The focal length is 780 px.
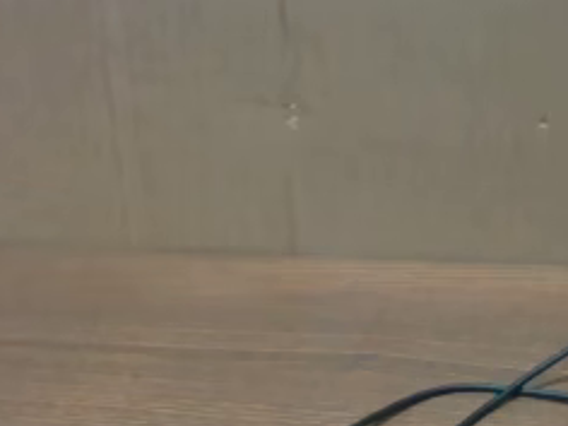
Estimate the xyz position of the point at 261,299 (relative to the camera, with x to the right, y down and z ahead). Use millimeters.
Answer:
(-16, 65, 585)

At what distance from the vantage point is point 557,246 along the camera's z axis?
23.68 inches

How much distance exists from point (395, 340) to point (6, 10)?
409 mm

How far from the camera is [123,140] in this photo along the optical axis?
0.672 meters

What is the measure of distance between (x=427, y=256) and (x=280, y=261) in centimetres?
12.1

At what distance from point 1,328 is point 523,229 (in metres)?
0.397

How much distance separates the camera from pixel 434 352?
1.615ft

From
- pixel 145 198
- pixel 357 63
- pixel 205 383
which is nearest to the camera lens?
pixel 205 383

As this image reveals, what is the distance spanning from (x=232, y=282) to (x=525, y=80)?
0.884 ft

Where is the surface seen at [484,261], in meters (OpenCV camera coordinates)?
(0.164, 0.039, 0.621)

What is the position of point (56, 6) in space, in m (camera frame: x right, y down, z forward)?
(-0.174, -0.159, 0.649)

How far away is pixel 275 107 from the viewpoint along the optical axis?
627 millimetres

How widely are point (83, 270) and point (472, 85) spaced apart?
13.55 inches

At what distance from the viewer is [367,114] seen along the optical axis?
0.610 meters

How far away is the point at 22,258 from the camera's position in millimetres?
695

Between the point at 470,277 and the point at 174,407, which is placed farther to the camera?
the point at 470,277

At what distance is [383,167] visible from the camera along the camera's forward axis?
62.0cm

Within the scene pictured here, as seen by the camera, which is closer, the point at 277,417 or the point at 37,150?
the point at 277,417

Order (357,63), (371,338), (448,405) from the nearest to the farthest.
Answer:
(448,405)
(371,338)
(357,63)

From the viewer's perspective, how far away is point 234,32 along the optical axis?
0.618 metres

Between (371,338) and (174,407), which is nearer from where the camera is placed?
(174,407)

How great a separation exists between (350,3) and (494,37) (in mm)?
108

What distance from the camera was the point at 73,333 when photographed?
0.557 metres
